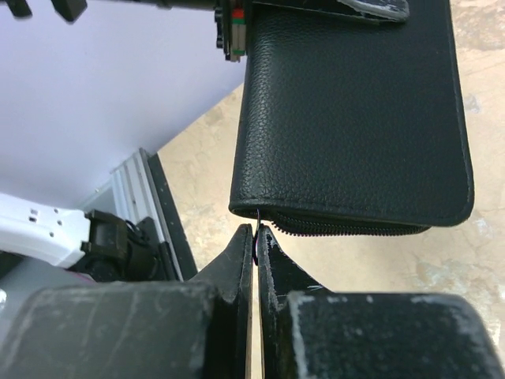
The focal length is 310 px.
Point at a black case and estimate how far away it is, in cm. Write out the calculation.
Pixel: (353, 144)
Opposite edges: (239, 125), (463, 114)
Size in the image = sqrt((463 - 239)^2 + (125 - 114)^2) = 224 px
Actual size: about 10.5 cm
Depth = focal length * actual size / size in the image = 310 * 10.5 / 224 = 14.5 cm
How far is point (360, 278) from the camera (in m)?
0.38
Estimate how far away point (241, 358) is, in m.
0.06
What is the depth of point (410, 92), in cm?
14.5
